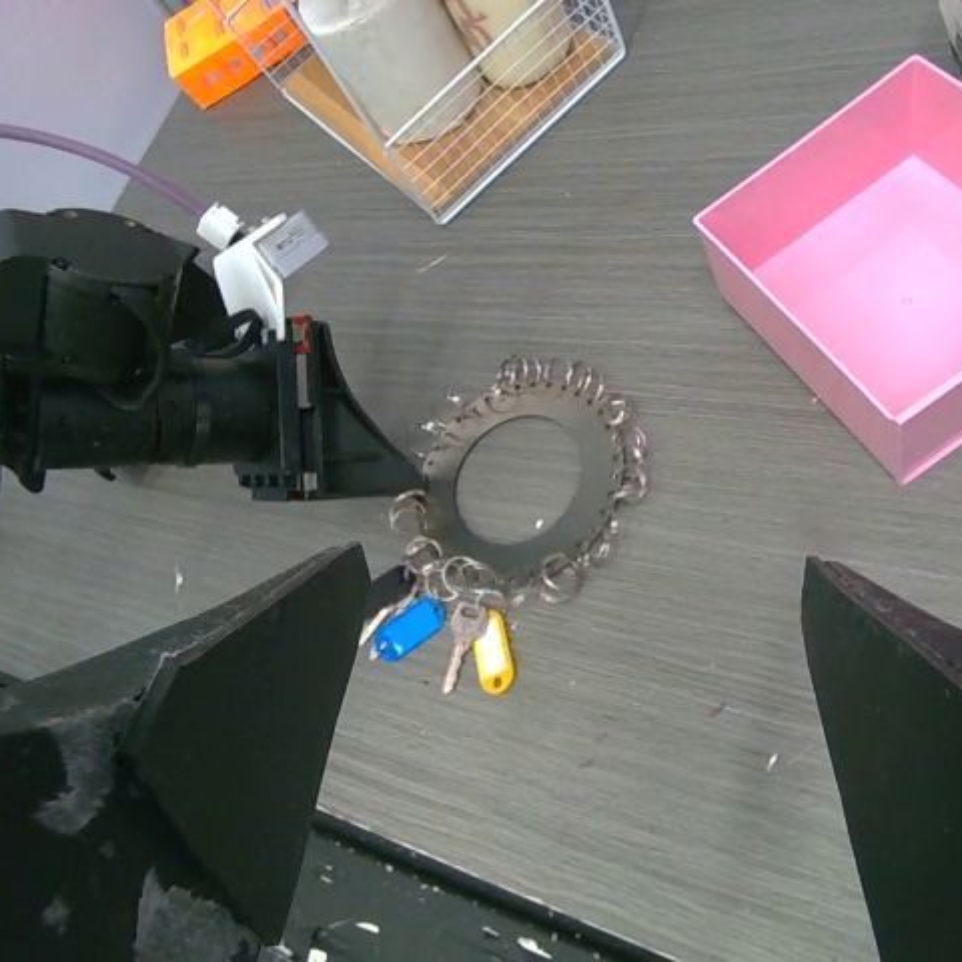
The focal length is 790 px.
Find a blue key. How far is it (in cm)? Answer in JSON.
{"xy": [419, 622], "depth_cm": 46.4}
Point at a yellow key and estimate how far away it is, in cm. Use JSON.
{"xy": [496, 666], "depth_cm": 43.1}
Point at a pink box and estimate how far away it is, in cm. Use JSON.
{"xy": [932, 259], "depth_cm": 44.2}
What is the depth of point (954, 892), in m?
0.09
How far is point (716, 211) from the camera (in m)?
0.42
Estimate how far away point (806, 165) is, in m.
0.43
